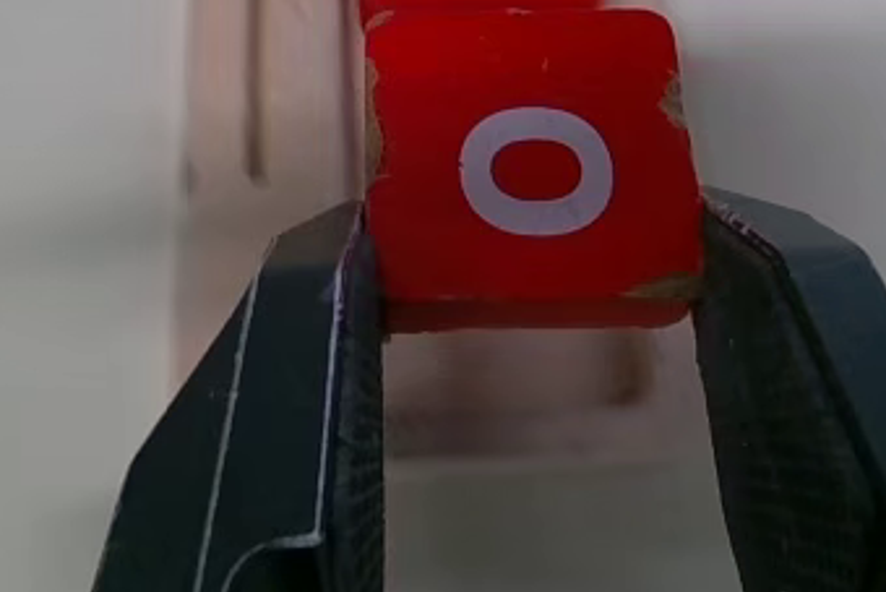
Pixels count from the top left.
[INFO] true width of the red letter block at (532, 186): 30mm
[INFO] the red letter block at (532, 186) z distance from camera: 95mm
